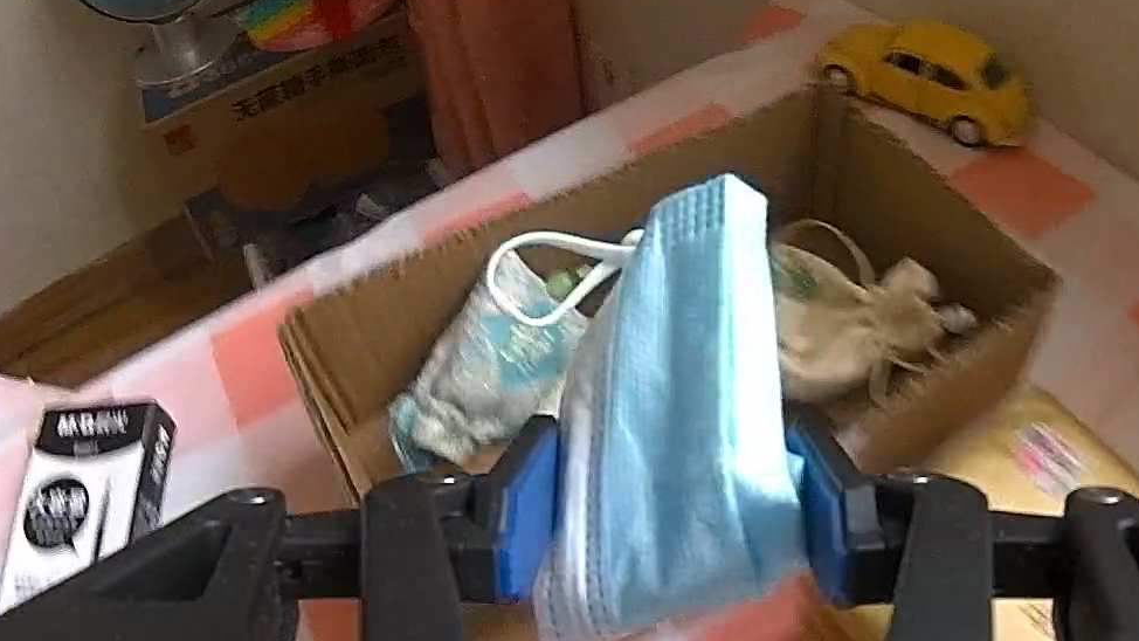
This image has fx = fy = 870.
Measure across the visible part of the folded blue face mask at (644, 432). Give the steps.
Physical size ~ 6.1 cm
Endpoints: (623, 265), (668, 621)
Size in pixels = sqrt((668 - 623)**2 + (621 - 265)**2) = 359 px
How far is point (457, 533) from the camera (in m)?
0.100
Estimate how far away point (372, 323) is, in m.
0.291
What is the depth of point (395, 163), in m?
1.041
